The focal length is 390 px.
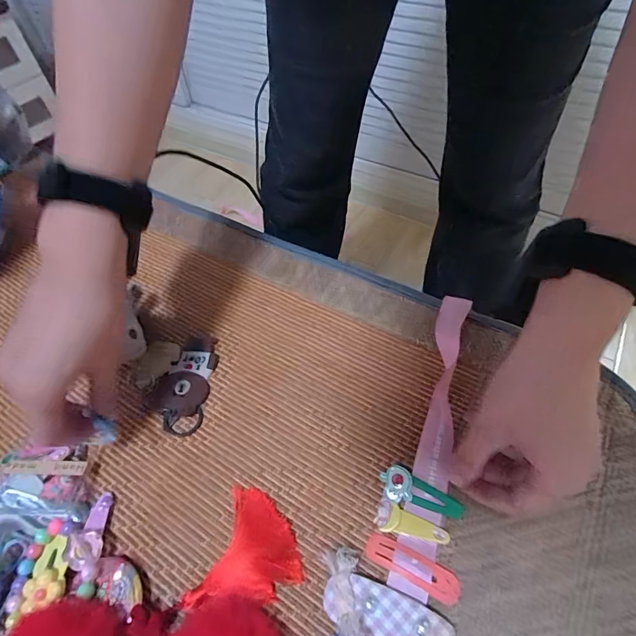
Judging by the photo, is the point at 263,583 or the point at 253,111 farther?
the point at 253,111

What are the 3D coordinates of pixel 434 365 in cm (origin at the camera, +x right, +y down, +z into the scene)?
(9.5, 3.9, 32.3)

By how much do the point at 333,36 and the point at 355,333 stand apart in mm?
407

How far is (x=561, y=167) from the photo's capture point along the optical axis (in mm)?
724

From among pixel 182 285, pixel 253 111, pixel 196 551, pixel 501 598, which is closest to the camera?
pixel 501 598

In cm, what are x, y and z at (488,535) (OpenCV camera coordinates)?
(10.9, 13.9, 25.1)

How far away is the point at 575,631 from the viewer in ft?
0.714

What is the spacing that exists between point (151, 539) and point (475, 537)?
216mm

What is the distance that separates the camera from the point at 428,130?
101.4 centimetres

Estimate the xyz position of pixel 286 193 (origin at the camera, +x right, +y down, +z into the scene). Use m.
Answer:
(-0.049, -0.196, 0.617)

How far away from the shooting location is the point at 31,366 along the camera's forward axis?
222 millimetres

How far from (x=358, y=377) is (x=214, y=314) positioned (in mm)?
151

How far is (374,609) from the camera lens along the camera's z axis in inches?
8.90

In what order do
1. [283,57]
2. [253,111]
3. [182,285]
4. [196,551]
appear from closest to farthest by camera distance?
[196,551]
[182,285]
[283,57]
[253,111]

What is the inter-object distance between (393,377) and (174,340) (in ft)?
0.652

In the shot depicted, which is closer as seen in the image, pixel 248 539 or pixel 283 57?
pixel 248 539

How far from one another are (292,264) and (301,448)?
18.5 centimetres

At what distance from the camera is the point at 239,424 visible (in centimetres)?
31.1

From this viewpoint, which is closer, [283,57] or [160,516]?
[160,516]

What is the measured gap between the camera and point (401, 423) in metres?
0.300

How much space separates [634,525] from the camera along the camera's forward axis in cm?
24.3

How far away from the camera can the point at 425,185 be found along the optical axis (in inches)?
43.74

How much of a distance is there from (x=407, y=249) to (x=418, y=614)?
0.965 meters
